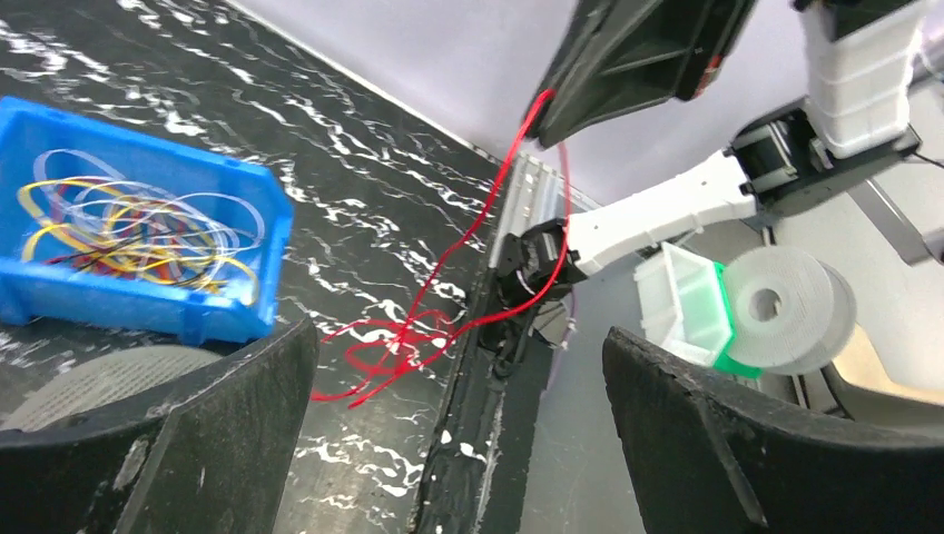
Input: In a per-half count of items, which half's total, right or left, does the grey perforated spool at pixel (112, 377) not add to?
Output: Right
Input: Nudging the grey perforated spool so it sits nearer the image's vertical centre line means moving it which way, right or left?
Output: Right
